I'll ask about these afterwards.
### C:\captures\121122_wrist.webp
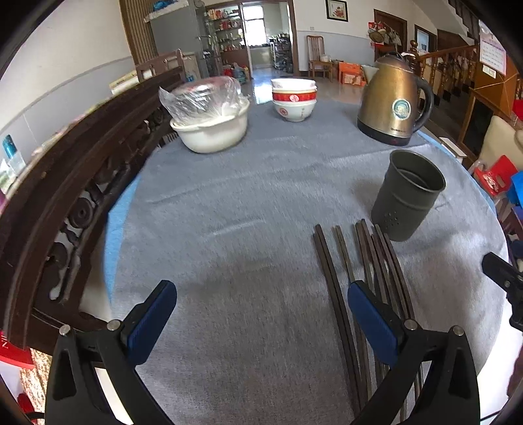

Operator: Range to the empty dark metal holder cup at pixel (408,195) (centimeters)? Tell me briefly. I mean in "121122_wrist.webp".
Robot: The empty dark metal holder cup at pixel (408,195) sits about 17.8 centimeters away.
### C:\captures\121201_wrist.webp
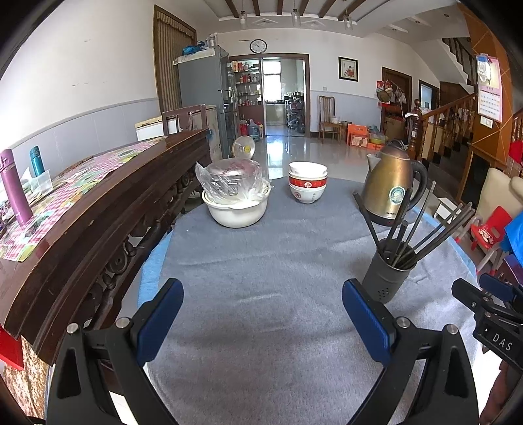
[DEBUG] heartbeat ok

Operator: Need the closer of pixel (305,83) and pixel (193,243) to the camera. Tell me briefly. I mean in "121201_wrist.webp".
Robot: Pixel (193,243), it seems.
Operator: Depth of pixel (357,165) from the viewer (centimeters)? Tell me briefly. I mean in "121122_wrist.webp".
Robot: 34.2 centimeters.
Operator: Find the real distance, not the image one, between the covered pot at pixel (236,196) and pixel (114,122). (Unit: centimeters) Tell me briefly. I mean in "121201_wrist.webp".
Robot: Looks like 166.7 centimeters.
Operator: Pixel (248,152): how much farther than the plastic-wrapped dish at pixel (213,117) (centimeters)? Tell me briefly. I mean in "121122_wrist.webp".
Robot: Pixel (248,152) is 6.1 centimeters farther back.
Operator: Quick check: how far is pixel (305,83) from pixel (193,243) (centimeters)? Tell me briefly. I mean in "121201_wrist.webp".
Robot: Estimated: 458.9 centimeters.
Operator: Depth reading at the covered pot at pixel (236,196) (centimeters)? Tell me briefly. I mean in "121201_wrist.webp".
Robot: Depth: 46.4 centimeters.
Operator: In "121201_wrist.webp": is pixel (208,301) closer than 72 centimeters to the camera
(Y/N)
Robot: Y
